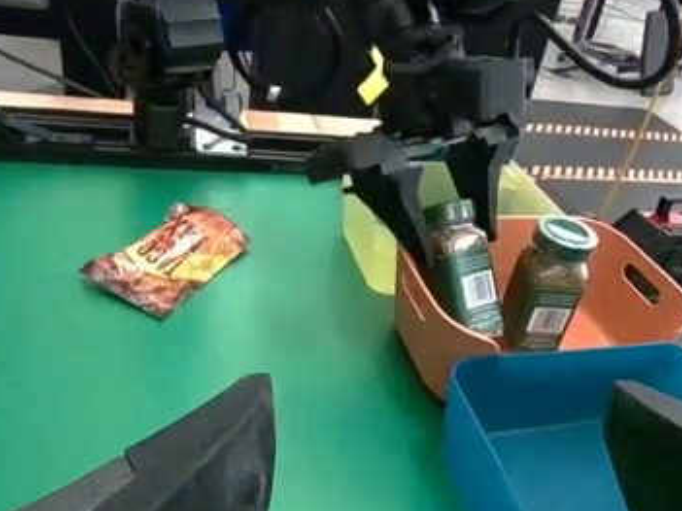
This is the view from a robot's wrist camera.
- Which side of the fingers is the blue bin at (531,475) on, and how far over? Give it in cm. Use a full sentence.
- In the left-right direction, the blue bin at (531,475) is displaced from the claw by 8.1 centimeters to the right.
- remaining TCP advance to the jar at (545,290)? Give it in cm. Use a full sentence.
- The remaining forward travel before the fingers are even with the jar at (545,290) is 32.5 centimeters.
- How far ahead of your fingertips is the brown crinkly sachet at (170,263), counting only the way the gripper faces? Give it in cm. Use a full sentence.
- Along where the gripper points, the separation between its tips and the brown crinkly sachet at (170,263) is 36.9 centimeters.
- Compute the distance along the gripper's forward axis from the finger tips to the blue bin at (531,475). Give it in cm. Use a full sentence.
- For the fingertips to be even with the blue bin at (531,475), the arm must advance 24.0 centimeters.
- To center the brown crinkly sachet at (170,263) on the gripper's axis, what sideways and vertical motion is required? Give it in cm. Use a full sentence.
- It's 18.0 centimeters to the left and 9.1 centimeters down in the gripper's frame.
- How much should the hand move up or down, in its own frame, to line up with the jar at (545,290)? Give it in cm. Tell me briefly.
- The gripper should go 9.8 centimeters down.
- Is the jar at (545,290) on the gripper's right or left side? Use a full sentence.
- The side of the gripper that the jar at (545,290) is on is the right.
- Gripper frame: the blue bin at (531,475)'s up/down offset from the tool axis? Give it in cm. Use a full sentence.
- The up/down offset of the blue bin at (531,475) from the tool axis, in the gripper frame, is 19.2 centimeters down.
